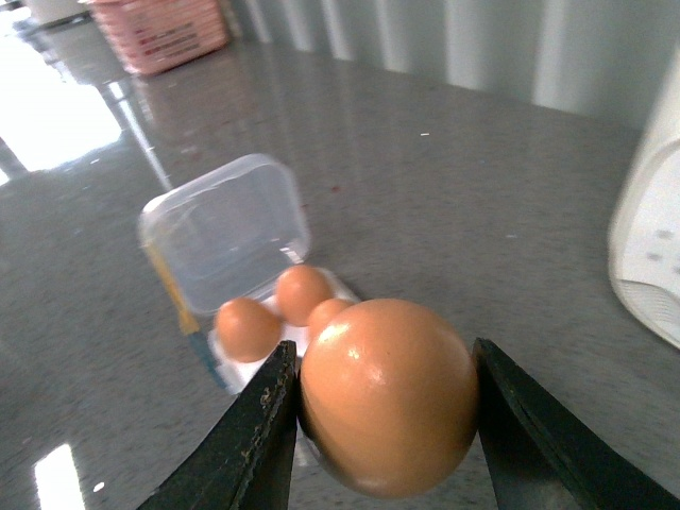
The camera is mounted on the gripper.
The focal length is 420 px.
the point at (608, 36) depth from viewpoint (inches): 17
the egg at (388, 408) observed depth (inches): 3
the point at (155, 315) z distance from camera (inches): 15
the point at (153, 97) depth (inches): 35
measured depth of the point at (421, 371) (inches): 3
